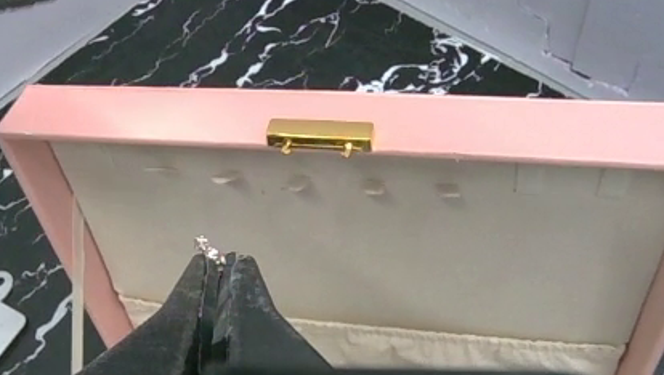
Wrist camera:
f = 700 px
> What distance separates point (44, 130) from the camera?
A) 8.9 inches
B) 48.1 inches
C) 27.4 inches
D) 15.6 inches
A) 8.9 inches
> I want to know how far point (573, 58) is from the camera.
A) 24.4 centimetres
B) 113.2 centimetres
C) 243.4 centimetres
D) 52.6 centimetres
D) 52.6 centimetres
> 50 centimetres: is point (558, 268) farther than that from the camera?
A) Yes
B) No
B) No
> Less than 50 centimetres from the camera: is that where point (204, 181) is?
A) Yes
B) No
A) Yes
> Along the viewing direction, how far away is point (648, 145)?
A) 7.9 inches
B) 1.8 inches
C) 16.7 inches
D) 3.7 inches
A) 7.9 inches
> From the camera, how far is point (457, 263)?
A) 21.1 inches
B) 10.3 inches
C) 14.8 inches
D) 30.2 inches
B) 10.3 inches
